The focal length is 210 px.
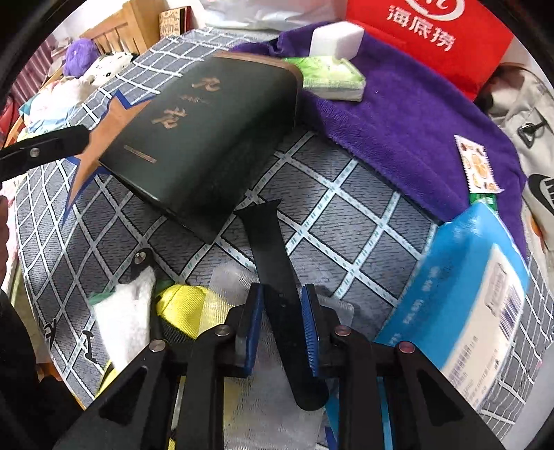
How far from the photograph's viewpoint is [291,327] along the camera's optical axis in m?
0.12

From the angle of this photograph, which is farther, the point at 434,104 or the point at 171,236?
the point at 434,104

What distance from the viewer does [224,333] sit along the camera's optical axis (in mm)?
76

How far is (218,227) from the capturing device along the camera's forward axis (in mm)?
130

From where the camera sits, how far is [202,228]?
0.11 m

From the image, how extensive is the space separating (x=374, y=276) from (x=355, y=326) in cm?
3.5

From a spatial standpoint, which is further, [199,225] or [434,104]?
[434,104]

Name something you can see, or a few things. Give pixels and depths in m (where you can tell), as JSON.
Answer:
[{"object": "black strap", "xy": [274, 263], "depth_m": 0.130}, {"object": "yellow cloth", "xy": [184, 305], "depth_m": 0.101}, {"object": "checked bedspread", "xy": [329, 221], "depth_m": 0.140}, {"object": "blue tissue pack", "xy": [461, 298]}]

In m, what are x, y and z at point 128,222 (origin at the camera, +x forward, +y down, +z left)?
(0.137, -0.011, 0.121)

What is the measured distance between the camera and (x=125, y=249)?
0.13 m

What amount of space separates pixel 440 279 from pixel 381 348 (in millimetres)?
59

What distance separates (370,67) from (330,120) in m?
0.17

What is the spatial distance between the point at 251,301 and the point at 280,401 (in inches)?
2.78

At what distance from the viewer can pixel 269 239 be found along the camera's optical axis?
136mm

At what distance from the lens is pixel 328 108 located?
13.0 centimetres

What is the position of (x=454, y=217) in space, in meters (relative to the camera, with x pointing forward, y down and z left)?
(0.117, -0.013, -0.125)

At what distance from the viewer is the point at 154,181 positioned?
0.08 metres
